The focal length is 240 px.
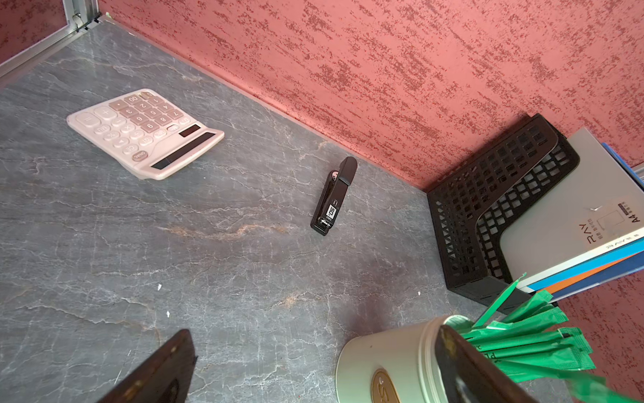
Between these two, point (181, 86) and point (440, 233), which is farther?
point (440, 233)

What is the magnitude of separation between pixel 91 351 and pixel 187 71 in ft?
1.35

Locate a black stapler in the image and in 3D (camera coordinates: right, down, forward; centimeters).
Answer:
[334,196], at (1.9, -0.7, 41.5)

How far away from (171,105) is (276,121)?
0.630ft

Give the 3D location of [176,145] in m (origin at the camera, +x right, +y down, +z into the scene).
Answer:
(-0.195, -0.069, 0.319)

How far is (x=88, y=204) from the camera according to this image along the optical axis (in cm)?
26.0

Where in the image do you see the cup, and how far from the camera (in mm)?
[382,373], 246 mm

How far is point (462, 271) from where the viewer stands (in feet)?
1.68

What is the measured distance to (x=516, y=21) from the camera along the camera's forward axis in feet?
1.33

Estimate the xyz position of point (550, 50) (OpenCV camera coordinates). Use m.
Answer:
(0.394, -0.244, 0.435)

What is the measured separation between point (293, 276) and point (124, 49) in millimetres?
436

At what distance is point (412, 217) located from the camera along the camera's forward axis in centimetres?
59.0

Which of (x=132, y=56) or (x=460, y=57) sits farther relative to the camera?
(x=460, y=57)

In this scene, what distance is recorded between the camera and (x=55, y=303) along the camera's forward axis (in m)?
0.21

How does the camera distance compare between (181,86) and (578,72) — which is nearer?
(181,86)

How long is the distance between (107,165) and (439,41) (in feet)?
1.75

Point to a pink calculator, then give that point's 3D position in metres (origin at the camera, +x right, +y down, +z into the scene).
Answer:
(144, 133), at (-0.233, -0.083, 0.310)

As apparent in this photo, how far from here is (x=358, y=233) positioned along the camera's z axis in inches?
18.28

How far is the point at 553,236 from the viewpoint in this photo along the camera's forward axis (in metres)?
0.46

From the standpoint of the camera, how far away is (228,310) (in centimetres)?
28.4
